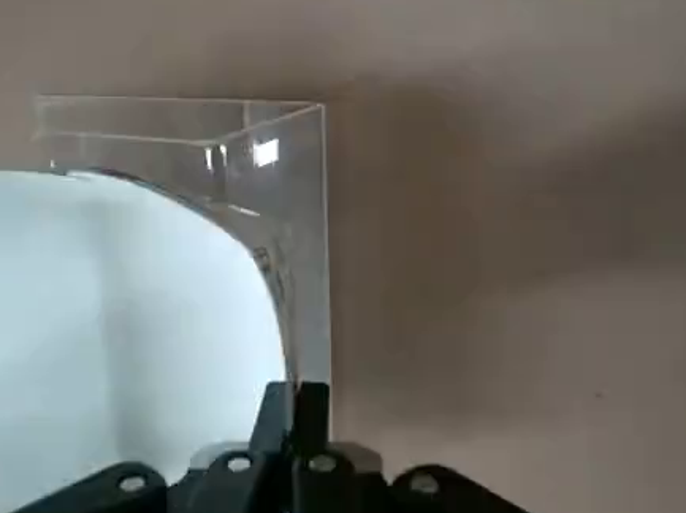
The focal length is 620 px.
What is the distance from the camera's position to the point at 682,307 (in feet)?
0.693

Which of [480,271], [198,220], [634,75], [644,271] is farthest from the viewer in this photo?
[480,271]

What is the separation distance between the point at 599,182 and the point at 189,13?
6.64 inches

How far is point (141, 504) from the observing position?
0.338 feet

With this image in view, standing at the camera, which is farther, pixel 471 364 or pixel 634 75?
pixel 471 364

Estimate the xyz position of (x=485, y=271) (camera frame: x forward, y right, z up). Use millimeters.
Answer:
(233, 53, -5)

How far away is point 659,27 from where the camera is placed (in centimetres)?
18.3

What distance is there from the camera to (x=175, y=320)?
18.5cm

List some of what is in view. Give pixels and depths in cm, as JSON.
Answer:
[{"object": "white box", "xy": [108, 334], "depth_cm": 19.3}]

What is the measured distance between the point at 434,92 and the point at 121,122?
14.3 cm

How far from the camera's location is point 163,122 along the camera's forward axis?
26.0 centimetres

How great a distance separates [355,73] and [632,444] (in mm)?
173

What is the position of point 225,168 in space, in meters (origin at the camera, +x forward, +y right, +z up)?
(0.251, -0.048, 0.036)

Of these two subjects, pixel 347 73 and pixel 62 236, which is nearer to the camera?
pixel 62 236

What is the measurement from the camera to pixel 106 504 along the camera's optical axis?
99mm

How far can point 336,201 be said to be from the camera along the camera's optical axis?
0.246 m

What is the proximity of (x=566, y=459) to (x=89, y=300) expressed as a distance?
189 mm

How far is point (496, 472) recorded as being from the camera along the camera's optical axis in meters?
0.264
